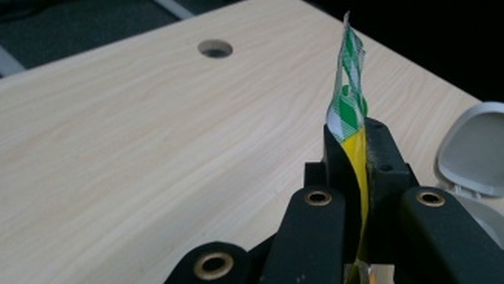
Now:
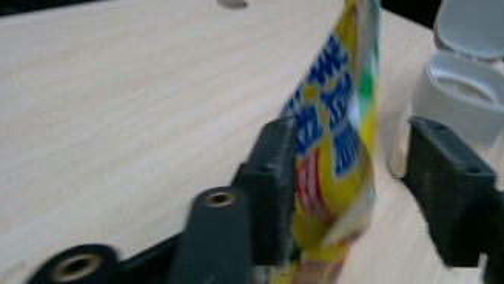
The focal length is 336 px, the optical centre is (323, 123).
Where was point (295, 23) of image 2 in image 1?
[284, 76]
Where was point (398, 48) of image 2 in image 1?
[395, 106]
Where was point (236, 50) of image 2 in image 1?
[216, 126]
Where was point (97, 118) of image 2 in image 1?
[50, 254]
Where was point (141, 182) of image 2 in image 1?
out of view
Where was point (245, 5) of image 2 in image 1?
[230, 51]
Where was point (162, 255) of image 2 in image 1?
on the gripper
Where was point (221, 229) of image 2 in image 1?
on the gripper
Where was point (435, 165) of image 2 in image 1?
on the gripper
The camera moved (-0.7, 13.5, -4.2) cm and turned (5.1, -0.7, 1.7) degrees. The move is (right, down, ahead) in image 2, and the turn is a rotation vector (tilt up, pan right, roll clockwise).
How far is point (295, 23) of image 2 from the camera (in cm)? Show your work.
Same point in image 1: (284, 76)
Lens distortion: small
With the camera's turn undone = (284, 76) rotated by (-5.1, 0.7, -1.7) degrees = (288, 107)
Parallax in y = 107 - 23 = 84 px
Pixels from centre = 107 - 123 = -16 px
Depth = (focal length * move down - pixels from centre * move ahead) / parallax = (336 * 13.5 - (-16) * (-4.2)) / 84 = (4536 - 67.2) / 84 = 4468.8 / 84 = 53.2 cm
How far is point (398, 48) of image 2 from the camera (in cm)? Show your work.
Same point in image 1: (395, 106)
Lens distortion: small
With the camera's turn undone = (395, 106) rotated by (-5.1, 0.7, -1.7) degrees = (399, 134)
Parallax in y = 134 - 48 = 86 px
Pixels from centre = 134 - 123 = 11 px
Depth = (focal length * move down - pixels from centre * move ahead) / parallax = (336 * 13.5 - 11 * (-4.2)) / 86 = (4536 - (-46.2)) / 86 = 4582.2 / 86 = 53.3 cm
